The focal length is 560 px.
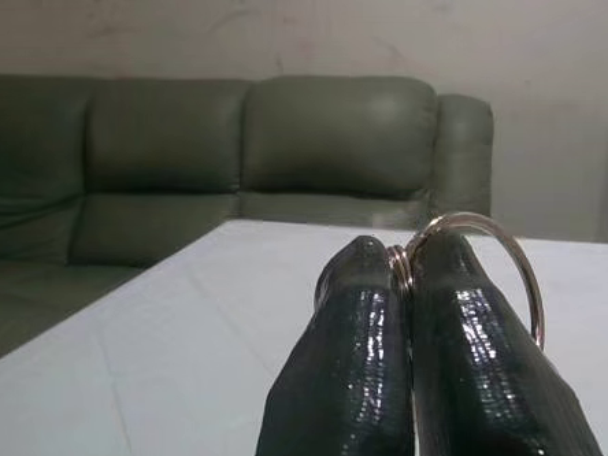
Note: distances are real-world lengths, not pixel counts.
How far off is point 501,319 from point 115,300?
0.57m

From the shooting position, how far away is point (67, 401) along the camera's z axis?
407 millimetres

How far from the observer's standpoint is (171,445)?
1.167ft

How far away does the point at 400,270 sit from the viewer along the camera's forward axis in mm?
89

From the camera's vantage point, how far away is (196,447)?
35.3 cm

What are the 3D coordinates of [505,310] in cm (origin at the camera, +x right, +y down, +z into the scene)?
(2.6, 1.1, 7.0)

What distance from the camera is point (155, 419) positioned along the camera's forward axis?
384mm

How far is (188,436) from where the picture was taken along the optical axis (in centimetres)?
36.4

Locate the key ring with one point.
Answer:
(495, 256)

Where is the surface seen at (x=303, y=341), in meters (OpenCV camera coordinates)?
(0.000, 0.015, 0.073)

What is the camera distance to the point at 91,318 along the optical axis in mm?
546

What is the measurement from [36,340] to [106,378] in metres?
0.10

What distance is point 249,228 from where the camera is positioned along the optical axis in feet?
2.95

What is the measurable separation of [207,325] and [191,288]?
103 millimetres
